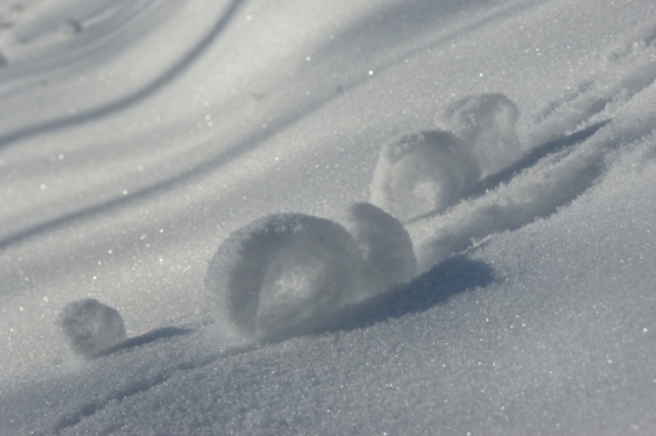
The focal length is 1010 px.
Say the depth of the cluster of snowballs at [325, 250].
The depth is 36.2 inches.
